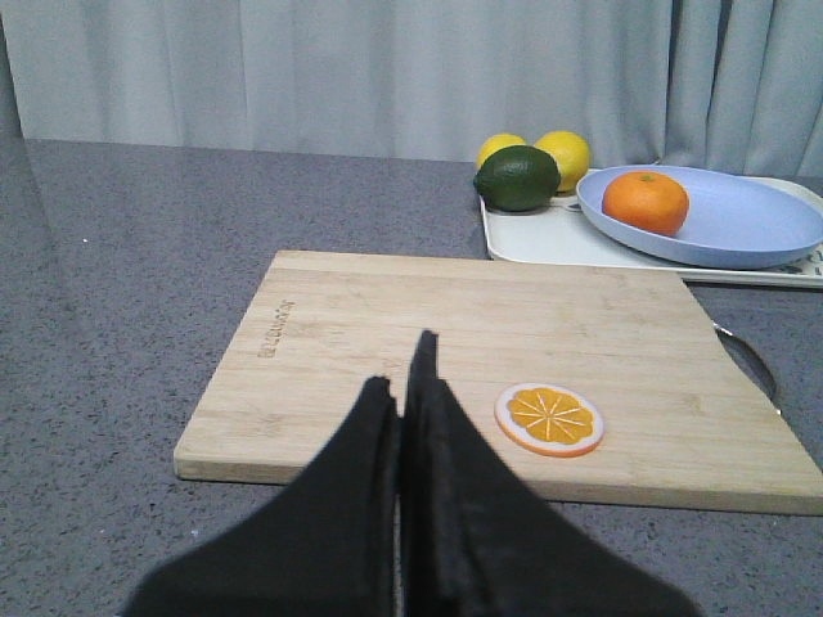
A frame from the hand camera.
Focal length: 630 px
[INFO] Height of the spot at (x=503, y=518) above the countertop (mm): 187
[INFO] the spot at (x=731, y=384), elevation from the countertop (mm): 16
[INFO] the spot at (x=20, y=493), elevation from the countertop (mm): 0
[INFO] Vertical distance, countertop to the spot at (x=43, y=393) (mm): 0
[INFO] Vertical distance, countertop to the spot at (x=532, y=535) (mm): 188
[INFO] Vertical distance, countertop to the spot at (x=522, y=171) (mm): 51
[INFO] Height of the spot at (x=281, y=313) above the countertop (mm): 16
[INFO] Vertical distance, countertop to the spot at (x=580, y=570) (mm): 191
